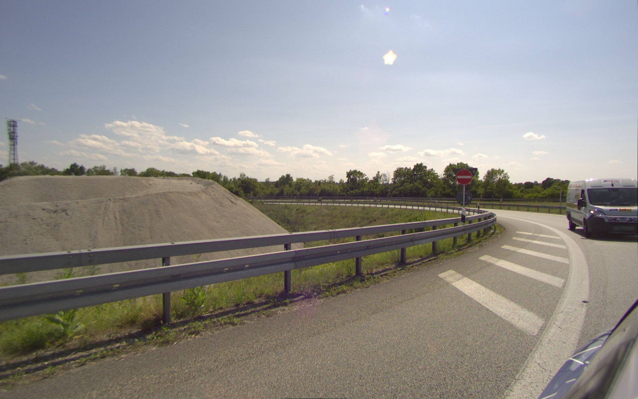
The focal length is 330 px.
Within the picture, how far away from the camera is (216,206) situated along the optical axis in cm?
3861

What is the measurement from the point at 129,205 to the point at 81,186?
425 inches

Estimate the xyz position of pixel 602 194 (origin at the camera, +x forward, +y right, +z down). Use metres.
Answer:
(14.62, 12.77, -0.06)

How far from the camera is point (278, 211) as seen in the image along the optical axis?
6964 centimetres

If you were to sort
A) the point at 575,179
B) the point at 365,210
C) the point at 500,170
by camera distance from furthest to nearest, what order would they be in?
the point at 500,170
the point at 365,210
the point at 575,179

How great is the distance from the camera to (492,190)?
7502 cm

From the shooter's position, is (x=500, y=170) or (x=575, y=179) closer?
(x=575, y=179)

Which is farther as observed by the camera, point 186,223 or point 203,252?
point 186,223

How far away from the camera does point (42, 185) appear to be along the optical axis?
36.9 meters

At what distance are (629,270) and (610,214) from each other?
25.3 feet

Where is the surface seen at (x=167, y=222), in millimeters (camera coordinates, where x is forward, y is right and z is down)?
(32269, -14363, 2557)

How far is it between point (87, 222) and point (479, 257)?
32636 mm

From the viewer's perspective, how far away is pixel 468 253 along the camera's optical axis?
386 inches

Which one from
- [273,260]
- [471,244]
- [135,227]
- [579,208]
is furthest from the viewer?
[273,260]

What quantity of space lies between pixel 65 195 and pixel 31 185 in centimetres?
376

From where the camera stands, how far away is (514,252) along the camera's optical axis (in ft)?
31.7

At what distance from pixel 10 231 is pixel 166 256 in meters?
12.1

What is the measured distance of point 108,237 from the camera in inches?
1150

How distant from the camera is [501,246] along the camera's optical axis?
10993mm

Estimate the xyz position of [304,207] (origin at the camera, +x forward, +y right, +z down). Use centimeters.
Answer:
(7589, -243, 267)

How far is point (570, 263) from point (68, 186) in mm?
45783

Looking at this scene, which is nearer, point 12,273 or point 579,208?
point 579,208

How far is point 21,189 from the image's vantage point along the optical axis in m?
35.5
